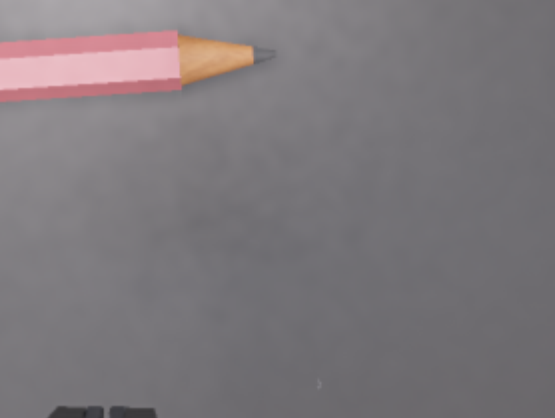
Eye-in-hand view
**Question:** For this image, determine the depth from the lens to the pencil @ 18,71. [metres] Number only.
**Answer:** 0.135

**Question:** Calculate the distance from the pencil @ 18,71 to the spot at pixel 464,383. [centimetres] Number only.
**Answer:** 11.2

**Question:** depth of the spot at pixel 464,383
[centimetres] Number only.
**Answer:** 17.1

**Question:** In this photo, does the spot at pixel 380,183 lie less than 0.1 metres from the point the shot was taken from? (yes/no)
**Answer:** No

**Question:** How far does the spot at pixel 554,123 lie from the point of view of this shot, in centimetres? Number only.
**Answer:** 15.8

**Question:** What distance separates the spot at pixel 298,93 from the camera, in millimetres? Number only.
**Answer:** 151

